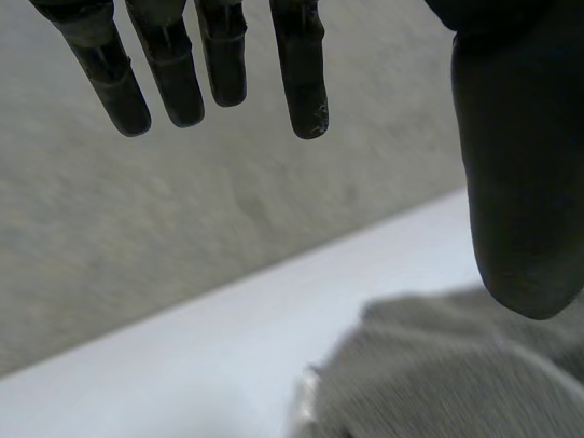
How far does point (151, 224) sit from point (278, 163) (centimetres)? 21.5
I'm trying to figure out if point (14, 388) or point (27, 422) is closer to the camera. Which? point (27, 422)
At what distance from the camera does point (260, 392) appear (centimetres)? 38.4
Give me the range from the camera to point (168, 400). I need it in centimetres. 40.6
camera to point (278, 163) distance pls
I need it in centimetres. 67.5
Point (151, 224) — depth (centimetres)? 60.2
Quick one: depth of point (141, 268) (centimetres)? 60.3
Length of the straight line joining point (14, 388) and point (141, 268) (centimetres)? 20.3
